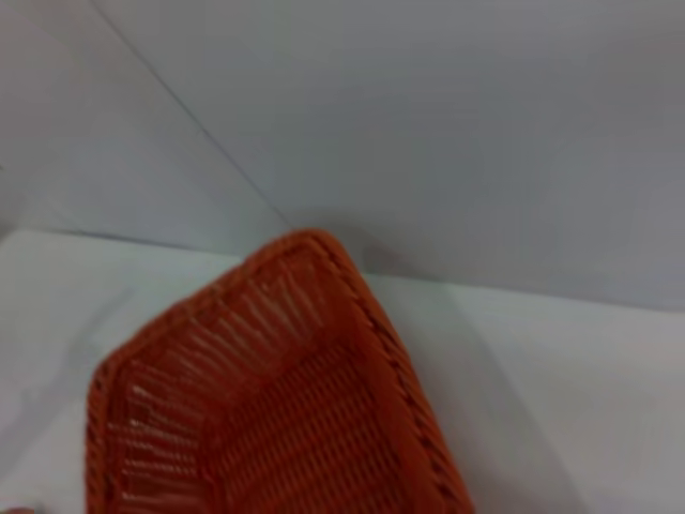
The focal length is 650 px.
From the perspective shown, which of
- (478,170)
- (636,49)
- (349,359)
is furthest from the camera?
(349,359)

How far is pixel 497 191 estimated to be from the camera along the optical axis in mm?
338

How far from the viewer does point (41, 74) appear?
1.442 feet

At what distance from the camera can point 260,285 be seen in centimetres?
45.4

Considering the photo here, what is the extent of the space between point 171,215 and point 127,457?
234 millimetres

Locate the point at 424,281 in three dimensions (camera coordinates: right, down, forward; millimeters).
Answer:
(55, 17, 478)

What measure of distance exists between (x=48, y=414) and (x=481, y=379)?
418mm

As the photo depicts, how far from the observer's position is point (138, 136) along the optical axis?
461 mm

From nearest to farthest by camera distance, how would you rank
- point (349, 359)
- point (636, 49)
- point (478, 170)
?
point (636, 49) < point (478, 170) < point (349, 359)

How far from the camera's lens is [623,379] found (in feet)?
1.198

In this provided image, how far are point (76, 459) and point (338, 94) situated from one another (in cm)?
40.8

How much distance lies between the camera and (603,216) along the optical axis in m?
0.322

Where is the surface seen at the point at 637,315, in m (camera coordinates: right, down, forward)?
(0.169, 0.033, 0.384)

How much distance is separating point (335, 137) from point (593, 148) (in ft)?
0.447

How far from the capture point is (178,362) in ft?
1.522

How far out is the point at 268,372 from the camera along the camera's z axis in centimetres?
48.8

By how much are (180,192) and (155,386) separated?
6.15 inches

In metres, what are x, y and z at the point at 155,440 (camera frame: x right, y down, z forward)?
(-0.133, 0.125, 0.448)

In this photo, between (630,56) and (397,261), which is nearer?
(630,56)

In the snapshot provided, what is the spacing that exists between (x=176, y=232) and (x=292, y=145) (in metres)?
0.279

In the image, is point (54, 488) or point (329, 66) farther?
point (54, 488)

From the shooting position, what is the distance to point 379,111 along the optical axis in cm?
31.9

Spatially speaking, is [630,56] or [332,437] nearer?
[630,56]
